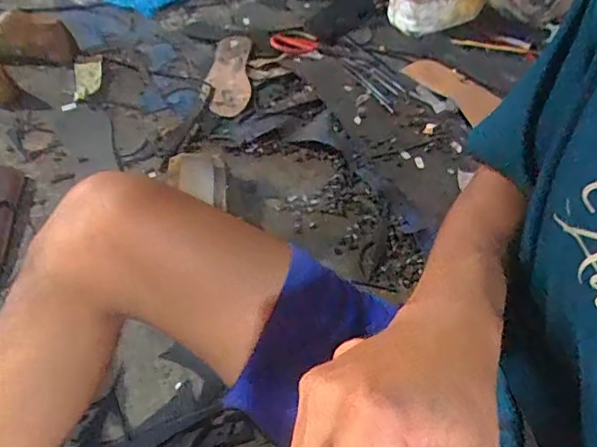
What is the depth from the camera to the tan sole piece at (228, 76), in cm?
102.9
